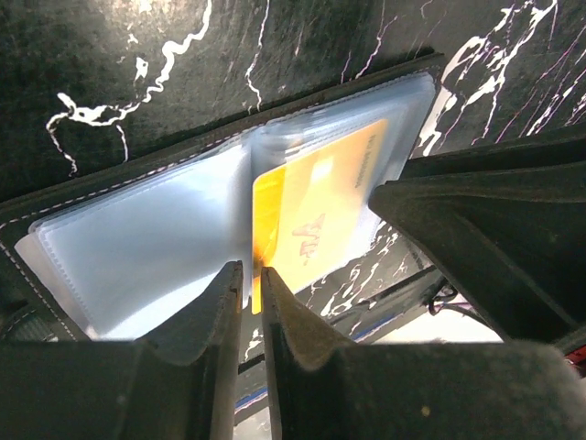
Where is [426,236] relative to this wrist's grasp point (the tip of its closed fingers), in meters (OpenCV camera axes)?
(0.068, -0.013, 0.010)

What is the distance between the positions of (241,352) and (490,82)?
20.3 centimetres

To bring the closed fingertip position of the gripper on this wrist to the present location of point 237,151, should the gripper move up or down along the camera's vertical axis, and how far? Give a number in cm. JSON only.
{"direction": "up", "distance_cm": 3.9}

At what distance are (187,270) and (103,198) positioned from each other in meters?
0.05

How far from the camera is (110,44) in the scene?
0.257 feet

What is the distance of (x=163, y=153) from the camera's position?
0.335 ft

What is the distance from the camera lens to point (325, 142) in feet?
0.42

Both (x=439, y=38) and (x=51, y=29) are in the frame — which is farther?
(x=439, y=38)

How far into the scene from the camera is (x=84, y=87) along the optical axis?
0.265ft

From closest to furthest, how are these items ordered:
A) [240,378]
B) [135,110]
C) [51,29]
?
[51,29] → [135,110] → [240,378]

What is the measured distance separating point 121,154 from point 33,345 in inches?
2.96

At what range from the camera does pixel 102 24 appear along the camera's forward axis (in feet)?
0.25

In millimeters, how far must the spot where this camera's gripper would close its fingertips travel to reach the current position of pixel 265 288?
30

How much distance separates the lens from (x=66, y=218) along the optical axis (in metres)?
0.09

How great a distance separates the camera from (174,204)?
11.4cm

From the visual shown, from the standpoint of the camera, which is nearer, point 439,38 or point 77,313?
point 77,313

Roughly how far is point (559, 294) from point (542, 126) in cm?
20.2

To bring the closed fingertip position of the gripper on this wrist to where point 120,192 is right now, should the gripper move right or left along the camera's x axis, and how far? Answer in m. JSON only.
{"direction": "left", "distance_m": 0.029}

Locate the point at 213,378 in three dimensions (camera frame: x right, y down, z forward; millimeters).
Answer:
(-14, 27, 67)

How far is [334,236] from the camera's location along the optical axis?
17.5 centimetres

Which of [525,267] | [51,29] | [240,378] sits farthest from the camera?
[240,378]

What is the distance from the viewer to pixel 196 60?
9.3 centimetres

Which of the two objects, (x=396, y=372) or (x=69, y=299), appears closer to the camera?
(x=396, y=372)

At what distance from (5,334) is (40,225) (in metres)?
0.05

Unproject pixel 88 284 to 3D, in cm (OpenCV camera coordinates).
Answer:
(-5.9, 1.9, 10.9)

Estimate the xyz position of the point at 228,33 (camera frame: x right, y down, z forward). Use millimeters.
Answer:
(-15, -44, 93)

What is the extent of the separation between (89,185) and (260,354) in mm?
214
